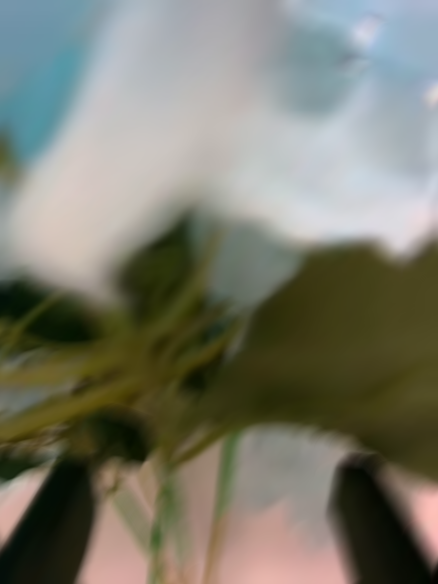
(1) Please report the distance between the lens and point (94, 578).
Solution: Estimated at 19.4 cm.
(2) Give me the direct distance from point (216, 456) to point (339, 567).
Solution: Just about 8.9 cm.
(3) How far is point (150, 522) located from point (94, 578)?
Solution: The distance is about 4.0 cm.
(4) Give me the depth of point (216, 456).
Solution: 21.5 cm, roughly.
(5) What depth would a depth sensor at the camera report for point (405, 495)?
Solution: Its depth is about 20.6 cm.
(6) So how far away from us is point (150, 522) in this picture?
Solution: About 20.3 cm.
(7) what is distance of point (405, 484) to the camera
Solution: I'd say 20.8 cm.
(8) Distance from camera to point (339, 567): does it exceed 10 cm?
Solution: yes
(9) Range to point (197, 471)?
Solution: It's roughly 21.2 cm from the lens.
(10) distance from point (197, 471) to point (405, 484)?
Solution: approx 12.3 cm
